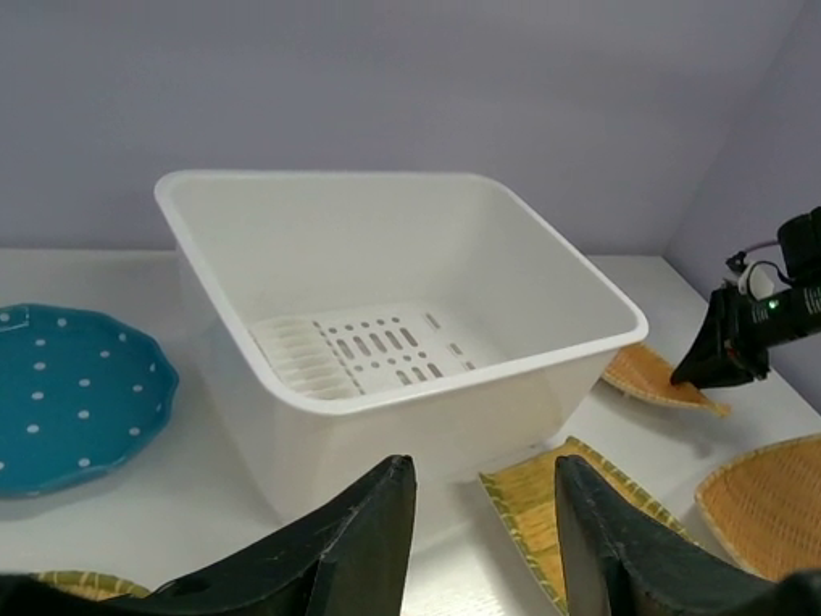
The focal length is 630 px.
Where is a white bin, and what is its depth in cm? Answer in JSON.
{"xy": [378, 315], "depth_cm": 67.2}
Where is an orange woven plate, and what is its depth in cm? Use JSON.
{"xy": [783, 511], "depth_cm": 67.6}
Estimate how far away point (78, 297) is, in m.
0.58
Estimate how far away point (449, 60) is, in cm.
67.9
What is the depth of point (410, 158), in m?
0.74
